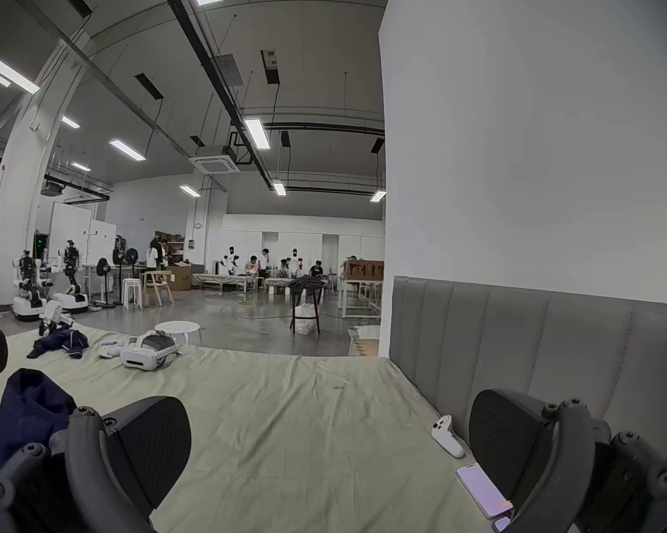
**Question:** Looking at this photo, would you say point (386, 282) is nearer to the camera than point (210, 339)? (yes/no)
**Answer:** yes

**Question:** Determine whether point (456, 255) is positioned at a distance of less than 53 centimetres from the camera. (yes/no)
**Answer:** no

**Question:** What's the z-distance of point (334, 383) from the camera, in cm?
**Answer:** roughly 79.7 centimetres

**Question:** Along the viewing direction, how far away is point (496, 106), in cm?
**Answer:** roughly 44.4 centimetres

